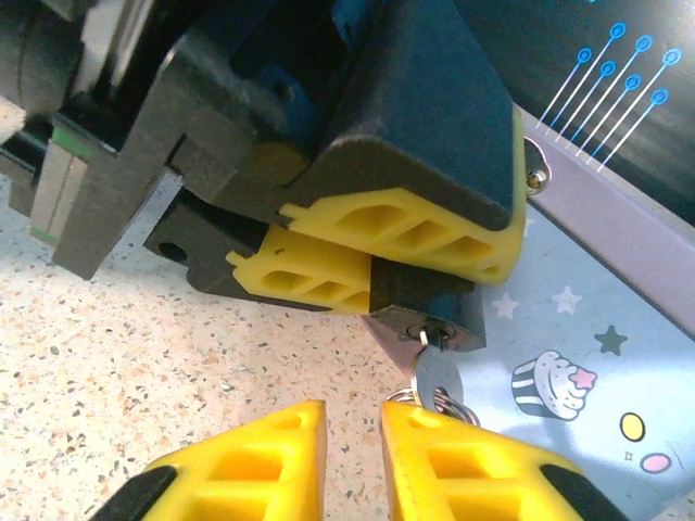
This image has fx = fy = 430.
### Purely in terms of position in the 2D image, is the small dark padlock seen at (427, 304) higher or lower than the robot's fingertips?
The small dark padlock seen at (427, 304) is higher in the 2D image.

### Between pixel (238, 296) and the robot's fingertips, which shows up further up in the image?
Pixel (238, 296) is further up in the image.

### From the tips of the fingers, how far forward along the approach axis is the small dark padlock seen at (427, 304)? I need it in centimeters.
Something like 0.8 centimeters.

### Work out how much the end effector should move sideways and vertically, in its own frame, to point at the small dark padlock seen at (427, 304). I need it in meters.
Go 0.015 meters to the right and 0.026 meters up.

